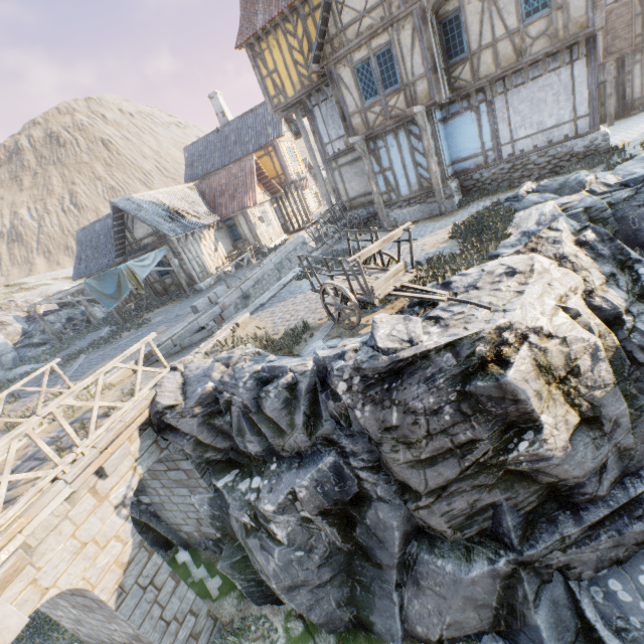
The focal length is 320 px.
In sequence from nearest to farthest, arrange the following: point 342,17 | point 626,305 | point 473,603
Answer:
point 626,305
point 473,603
point 342,17

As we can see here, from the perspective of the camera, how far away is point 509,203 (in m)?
9.75

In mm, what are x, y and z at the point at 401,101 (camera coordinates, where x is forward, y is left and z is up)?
(12414, -3084, 8515)

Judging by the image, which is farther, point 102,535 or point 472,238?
point 472,238

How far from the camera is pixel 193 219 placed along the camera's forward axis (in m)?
20.8

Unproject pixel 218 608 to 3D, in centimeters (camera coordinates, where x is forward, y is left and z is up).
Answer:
(916, 294, -815)

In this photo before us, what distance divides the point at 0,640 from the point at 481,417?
8.26m

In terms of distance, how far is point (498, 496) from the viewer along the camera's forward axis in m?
5.95

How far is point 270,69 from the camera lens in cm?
1556

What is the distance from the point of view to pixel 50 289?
2988 centimetres

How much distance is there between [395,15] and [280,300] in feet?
35.0

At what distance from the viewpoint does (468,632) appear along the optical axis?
682 cm

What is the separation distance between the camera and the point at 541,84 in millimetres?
11586

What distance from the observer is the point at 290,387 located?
21.0 feet

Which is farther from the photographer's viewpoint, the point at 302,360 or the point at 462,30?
the point at 462,30

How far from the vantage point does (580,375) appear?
5309 mm

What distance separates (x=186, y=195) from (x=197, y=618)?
22.9m

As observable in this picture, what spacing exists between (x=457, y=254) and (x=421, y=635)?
8.86 metres

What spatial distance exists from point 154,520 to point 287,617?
5396mm

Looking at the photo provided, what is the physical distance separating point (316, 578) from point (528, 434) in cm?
557

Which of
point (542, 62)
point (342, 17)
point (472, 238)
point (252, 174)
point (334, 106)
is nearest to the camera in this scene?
point (472, 238)

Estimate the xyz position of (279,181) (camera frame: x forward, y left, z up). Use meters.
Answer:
(26.00, 3.45, 11.33)

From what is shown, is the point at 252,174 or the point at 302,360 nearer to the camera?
the point at 302,360
